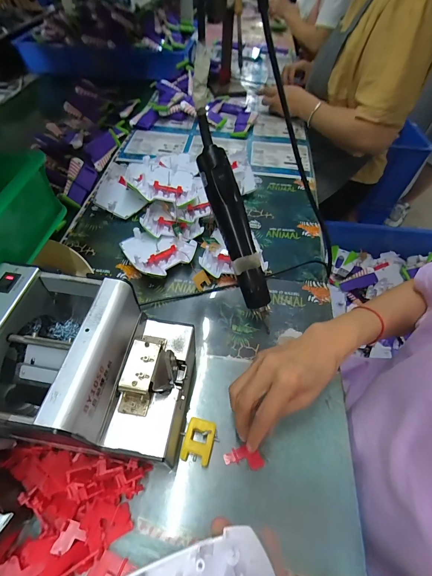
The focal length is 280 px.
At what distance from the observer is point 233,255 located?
35.4 centimetres

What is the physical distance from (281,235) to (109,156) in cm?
40.9

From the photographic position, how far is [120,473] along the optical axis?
0.840ft

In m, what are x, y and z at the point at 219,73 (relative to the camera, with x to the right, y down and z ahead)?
(0.011, -0.589, 0.777)

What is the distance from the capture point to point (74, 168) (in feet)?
1.792

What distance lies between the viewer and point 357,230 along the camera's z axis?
855 millimetres

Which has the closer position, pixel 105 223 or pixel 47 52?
pixel 105 223

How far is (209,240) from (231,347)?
17.7cm

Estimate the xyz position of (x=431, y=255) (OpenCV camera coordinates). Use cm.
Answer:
(63.6, -9.6, 83.6)

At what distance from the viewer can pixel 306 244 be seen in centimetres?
49.0

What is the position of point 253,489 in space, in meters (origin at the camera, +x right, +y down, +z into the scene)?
(0.037, 0.200, 0.281)

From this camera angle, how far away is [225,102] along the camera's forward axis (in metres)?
0.762

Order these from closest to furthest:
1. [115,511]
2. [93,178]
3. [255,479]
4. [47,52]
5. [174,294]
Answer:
[115,511]
[255,479]
[174,294]
[93,178]
[47,52]

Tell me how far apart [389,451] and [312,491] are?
0.085 metres

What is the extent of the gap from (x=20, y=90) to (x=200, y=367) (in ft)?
3.078

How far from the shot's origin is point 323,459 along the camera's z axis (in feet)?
0.979

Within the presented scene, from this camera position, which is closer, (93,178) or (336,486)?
(336,486)

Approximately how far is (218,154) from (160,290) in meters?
0.204

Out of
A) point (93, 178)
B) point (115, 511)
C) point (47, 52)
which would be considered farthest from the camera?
point (47, 52)

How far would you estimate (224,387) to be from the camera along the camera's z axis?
13.56 inches

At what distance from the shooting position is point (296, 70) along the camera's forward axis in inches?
41.11

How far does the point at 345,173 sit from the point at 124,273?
2.027 ft

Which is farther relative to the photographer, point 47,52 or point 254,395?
point 47,52
